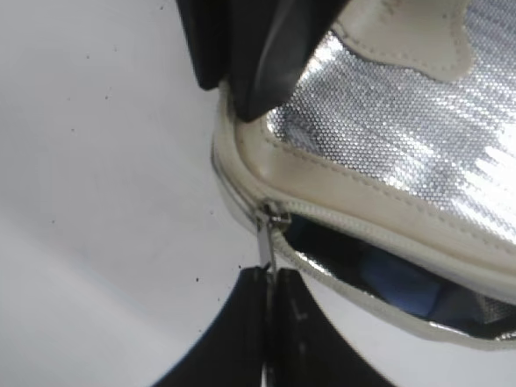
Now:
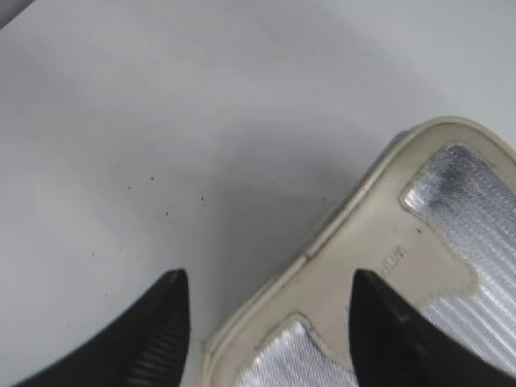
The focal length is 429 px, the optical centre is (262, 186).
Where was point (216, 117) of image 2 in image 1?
out of view
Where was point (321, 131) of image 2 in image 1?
out of view
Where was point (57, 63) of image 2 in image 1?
out of view
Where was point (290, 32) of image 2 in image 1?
out of view
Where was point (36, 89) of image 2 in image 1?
out of view
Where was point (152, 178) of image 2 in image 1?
out of view
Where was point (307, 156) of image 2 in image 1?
out of view
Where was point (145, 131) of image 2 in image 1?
out of view
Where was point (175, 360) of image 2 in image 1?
on the gripper
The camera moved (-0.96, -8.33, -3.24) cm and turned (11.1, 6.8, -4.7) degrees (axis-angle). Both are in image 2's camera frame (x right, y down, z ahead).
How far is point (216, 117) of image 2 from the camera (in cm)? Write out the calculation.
Match in image 1: out of view, so can't triangulate
Depth by eye: about 34.9 cm
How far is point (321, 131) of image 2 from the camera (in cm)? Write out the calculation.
Match in image 1: out of view, so can't triangulate
Depth by eye: about 34.7 cm
